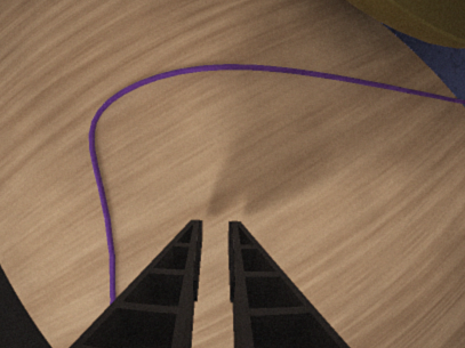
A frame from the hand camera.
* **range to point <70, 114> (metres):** 0.129
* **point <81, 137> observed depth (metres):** 0.129
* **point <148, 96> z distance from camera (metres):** 0.134
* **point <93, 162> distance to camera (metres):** 0.126
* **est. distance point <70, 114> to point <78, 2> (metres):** 0.077
